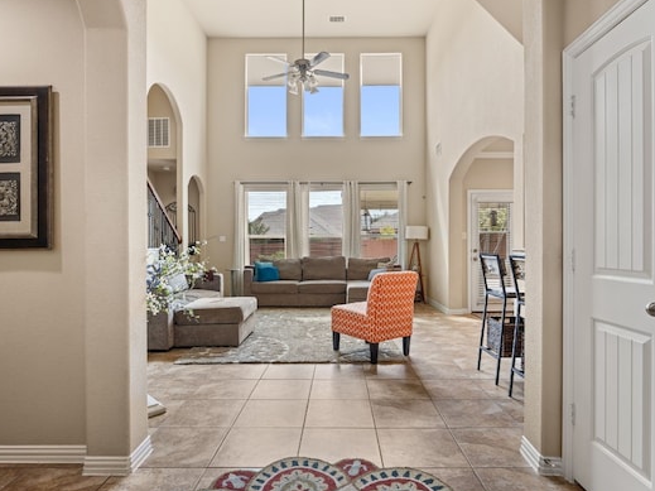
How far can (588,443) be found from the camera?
6.42 feet

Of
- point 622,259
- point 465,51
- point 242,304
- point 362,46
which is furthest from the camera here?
point 362,46

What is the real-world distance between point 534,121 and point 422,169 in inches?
270

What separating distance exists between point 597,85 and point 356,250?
7166mm

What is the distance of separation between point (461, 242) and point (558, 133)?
5.32 metres

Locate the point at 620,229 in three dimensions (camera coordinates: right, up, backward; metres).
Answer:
(1.15, 0.06, -1.76)

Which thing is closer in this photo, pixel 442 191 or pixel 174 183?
pixel 442 191

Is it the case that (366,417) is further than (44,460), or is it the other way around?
(366,417)

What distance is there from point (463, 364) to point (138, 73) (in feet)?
11.4

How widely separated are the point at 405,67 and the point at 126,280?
8.18 meters

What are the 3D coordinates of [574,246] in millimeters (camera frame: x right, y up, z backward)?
(1133, -6, -2047)

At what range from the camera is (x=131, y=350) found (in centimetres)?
220

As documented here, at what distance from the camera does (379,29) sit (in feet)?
28.4

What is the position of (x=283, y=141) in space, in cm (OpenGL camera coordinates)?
(-89, 207, -902)

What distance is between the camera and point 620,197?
1.76 m

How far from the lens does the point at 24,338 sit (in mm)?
2312

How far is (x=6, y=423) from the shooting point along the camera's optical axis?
232cm

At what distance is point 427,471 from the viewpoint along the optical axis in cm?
217

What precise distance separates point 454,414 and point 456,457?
0.60 meters

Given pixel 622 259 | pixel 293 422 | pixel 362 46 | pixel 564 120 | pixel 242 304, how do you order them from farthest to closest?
pixel 362 46 → pixel 242 304 → pixel 293 422 → pixel 564 120 → pixel 622 259

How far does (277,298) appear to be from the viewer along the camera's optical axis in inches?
314

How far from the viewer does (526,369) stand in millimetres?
2314

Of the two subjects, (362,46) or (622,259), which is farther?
(362,46)
